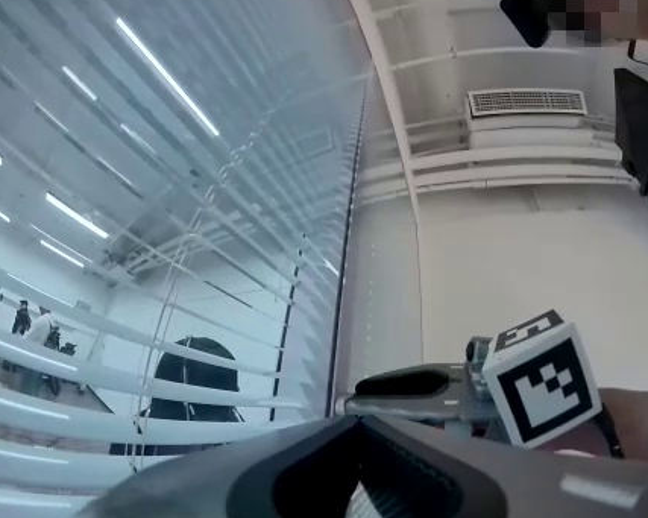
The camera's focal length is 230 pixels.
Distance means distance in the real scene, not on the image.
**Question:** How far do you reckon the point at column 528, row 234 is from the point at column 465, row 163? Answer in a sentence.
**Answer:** It comes to 0.77 metres.

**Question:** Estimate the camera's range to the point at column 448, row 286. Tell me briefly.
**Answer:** Estimated at 1.49 metres.

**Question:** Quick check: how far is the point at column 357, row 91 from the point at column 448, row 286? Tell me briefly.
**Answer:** Just about 1.41 metres.

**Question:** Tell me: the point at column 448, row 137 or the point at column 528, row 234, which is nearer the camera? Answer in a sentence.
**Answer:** That's the point at column 528, row 234.

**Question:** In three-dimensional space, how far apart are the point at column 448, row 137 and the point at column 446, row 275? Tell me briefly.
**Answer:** approx 1.23 metres

